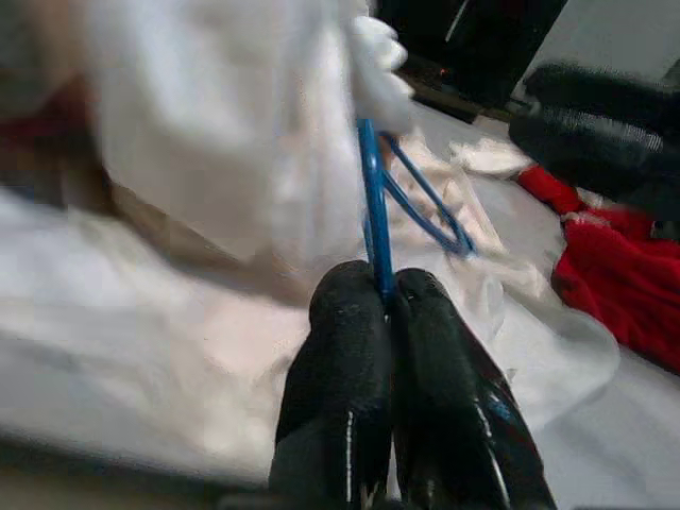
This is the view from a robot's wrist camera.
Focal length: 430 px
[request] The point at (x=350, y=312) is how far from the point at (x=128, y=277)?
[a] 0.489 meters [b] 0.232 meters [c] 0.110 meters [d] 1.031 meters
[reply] [c] 0.110 meters
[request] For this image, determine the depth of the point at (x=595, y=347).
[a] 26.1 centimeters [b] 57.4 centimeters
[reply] [a] 26.1 centimeters
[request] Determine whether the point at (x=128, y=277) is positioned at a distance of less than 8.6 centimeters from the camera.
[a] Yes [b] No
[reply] [b] No
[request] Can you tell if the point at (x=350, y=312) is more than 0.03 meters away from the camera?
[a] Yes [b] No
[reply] [a] Yes
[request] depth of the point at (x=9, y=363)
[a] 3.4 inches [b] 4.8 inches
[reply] [b] 4.8 inches
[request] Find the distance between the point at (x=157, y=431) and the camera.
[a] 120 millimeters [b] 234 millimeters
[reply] [a] 120 millimeters
